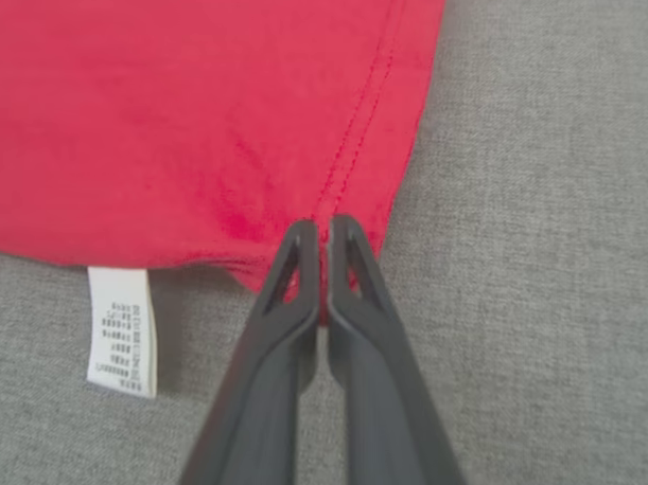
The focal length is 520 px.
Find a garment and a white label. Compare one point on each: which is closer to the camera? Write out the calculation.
Garment: at (74, 46), depth ≈ 19.8 cm
White label: at (121, 369), depth ≈ 12.9 cm
Compare the depths: 12.9 < 19.8
Answer: white label
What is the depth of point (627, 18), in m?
0.164
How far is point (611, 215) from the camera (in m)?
0.136
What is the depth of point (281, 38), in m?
0.181
